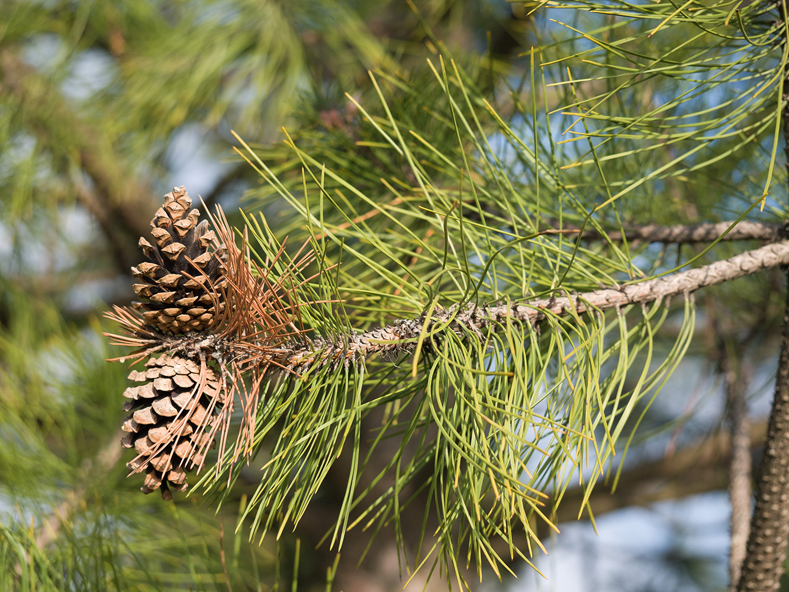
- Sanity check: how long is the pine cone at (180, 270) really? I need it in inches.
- 2.5 inches, roughly.
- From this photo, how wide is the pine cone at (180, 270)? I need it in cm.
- It measures about 3.9 centimetres.
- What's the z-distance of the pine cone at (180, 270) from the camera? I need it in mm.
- It's roughly 307 millimetres from the lens.
